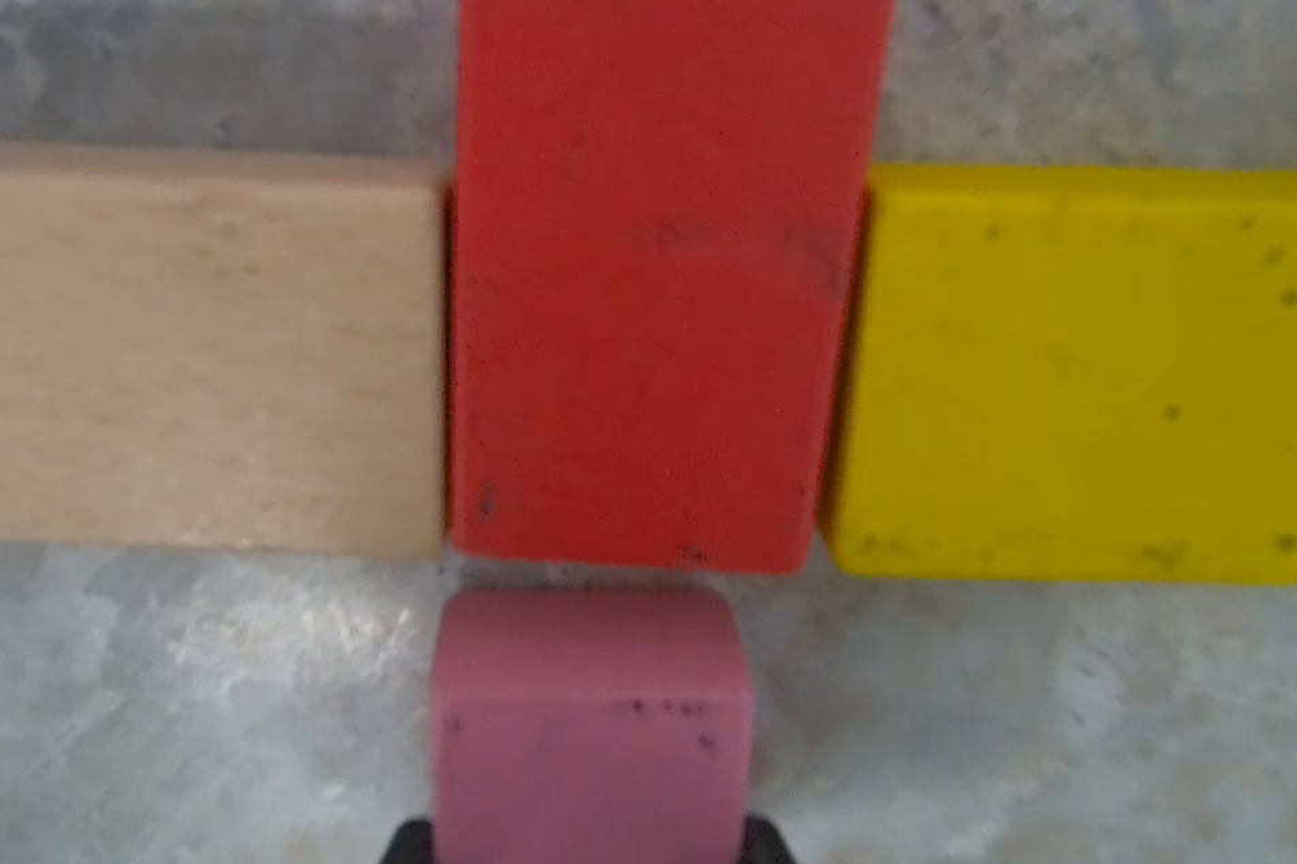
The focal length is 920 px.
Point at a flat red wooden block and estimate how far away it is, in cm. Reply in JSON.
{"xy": [676, 98], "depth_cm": 6.6}
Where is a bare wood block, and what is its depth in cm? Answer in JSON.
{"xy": [52, 352], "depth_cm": 7.3}
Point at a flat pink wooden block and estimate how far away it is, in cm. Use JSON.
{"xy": [593, 707], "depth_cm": 7.8}
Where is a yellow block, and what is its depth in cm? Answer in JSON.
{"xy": [1243, 382], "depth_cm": 7.3}
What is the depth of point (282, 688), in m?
0.099
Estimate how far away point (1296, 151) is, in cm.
8.2
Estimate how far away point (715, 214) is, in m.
0.069
